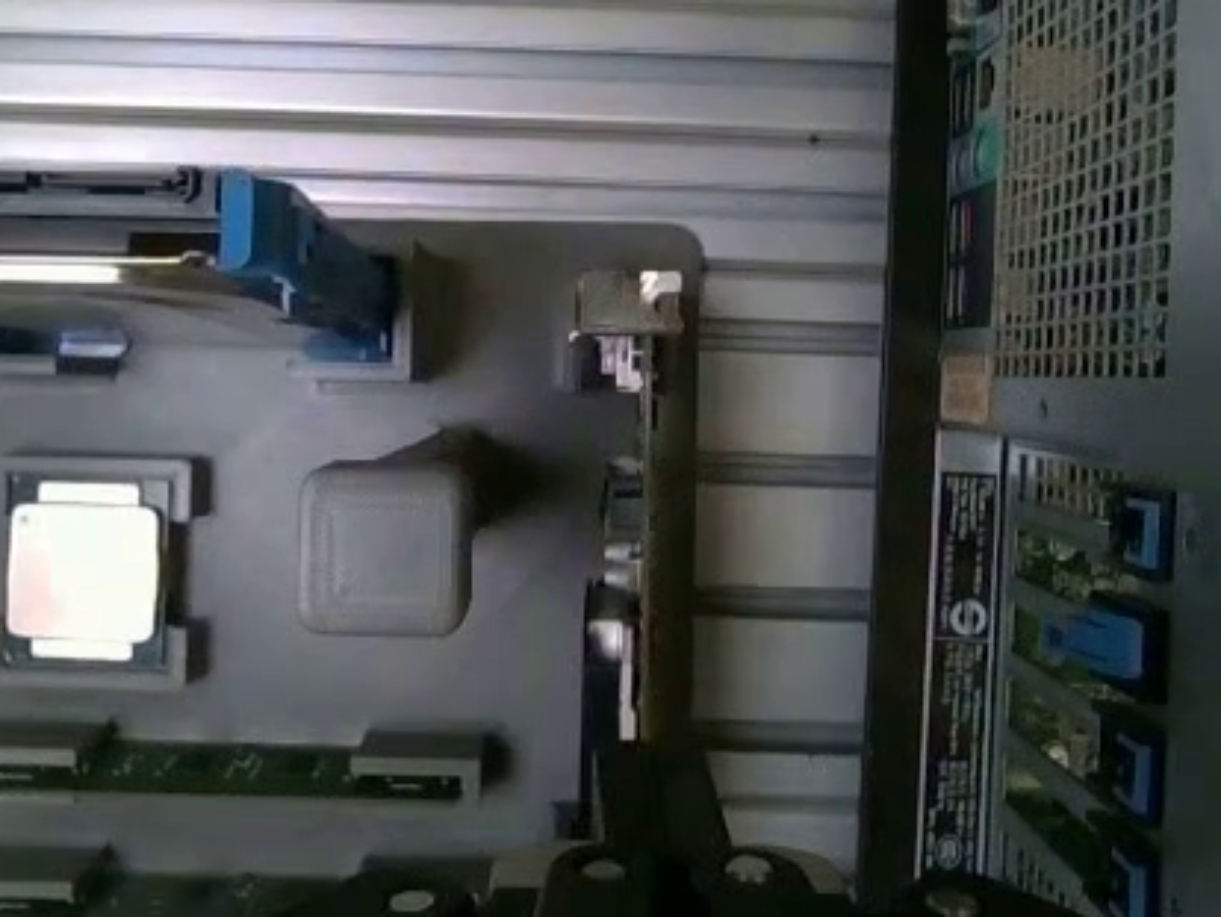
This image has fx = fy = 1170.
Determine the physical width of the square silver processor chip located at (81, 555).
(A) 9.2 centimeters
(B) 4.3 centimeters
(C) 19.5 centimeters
B
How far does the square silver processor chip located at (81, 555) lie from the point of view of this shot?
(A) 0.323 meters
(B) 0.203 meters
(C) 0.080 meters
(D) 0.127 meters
A
